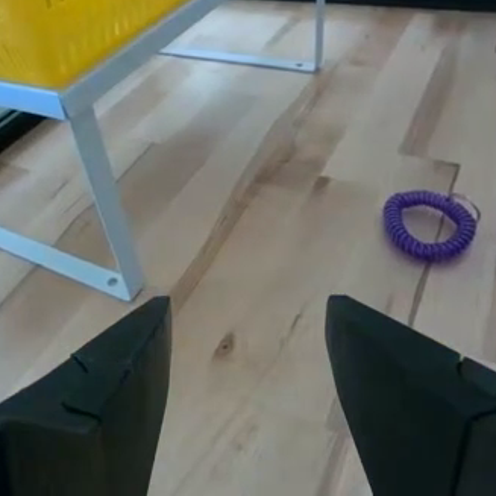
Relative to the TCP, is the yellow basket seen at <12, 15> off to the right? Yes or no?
No
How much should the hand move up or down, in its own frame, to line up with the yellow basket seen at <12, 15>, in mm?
Move the gripper 68 millimetres up.
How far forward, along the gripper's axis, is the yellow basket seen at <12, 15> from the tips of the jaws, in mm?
About 99 millimetres, forward only.
